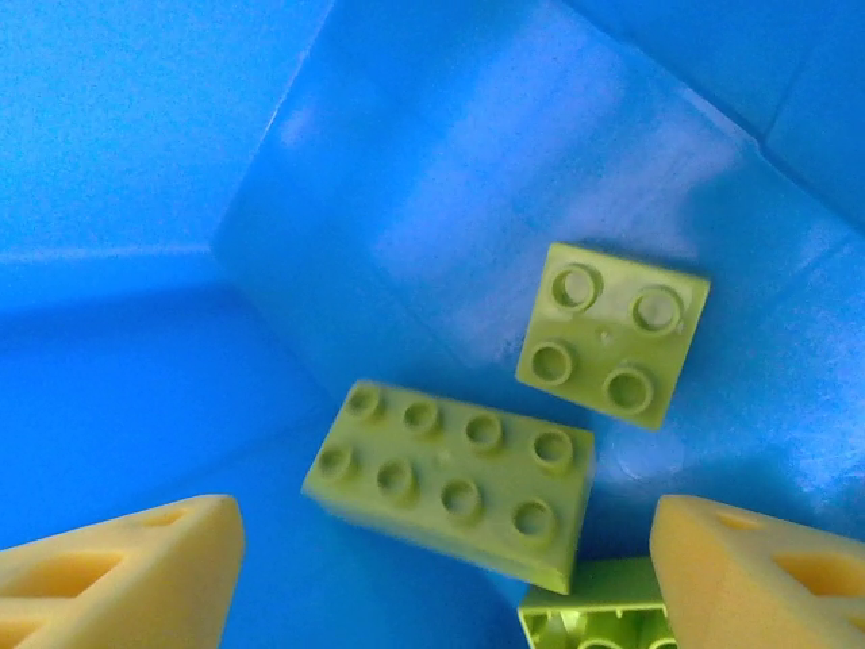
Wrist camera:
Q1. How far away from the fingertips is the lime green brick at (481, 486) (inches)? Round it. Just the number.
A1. 1

